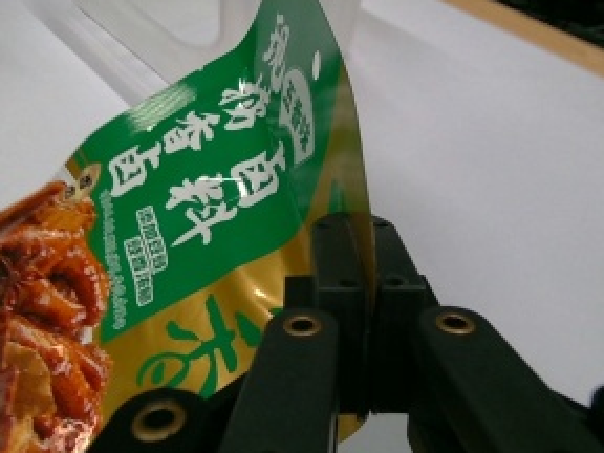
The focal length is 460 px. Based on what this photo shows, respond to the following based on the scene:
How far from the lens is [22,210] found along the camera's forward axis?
23.0 centimetres

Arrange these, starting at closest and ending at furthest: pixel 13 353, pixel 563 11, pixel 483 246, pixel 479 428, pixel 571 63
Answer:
pixel 479 428
pixel 13 353
pixel 483 246
pixel 571 63
pixel 563 11

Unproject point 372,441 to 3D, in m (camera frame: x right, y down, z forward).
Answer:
(0.026, 0.080, 0.170)

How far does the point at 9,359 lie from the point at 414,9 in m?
0.368

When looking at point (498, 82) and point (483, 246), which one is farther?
point (498, 82)

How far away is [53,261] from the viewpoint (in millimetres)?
201

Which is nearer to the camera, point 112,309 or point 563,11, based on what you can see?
point 112,309

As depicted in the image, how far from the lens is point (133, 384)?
0.175 meters

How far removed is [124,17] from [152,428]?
0.993 feet

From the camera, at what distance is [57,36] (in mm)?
341

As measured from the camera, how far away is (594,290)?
209 mm

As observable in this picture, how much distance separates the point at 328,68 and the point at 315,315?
0.182 feet

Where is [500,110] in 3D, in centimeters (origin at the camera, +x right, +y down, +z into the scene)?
(13.0, -7.6, 29.3)

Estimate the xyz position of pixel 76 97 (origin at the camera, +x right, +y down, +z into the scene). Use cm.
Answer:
(-14.8, -8.5, 29.8)

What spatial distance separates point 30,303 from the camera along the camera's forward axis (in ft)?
0.625

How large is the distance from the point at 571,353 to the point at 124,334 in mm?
186

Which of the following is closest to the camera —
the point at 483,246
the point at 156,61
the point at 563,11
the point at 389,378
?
the point at 389,378

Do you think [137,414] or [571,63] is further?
[571,63]

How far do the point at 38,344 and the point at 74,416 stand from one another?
3.2 centimetres

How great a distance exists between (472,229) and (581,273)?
0.176ft

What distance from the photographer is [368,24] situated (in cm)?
35.7

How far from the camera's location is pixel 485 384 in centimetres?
5.6

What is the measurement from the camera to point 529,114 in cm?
29.1
